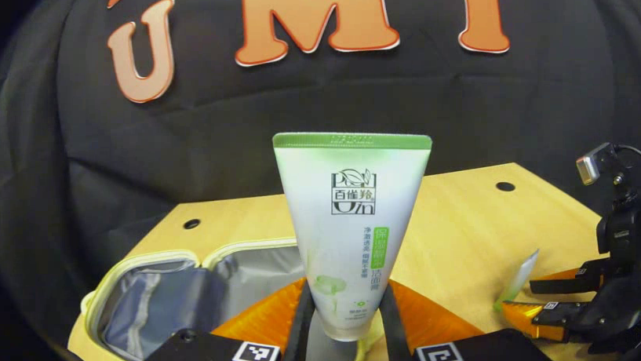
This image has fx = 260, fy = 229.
The small tube @ [518, 275] is how far from the pale yellow suitcase @ [176, 285]? Use cm. Return JSON.
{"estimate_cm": 52.2}

Estimate the true distance between the large tube @ [351, 215] and the point at [330, 13]. Use cm. Return JSON.
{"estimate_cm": 56.8}

Please compute the straight-line distance between the wooden table @ [467, 223] and the point at [327, 42]. Use cm. Return JSON.
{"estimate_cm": 53.9}

Guess how far the wooden table @ [467, 223] is from the lens. Use cm. Return JSON.
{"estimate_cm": 43.2}

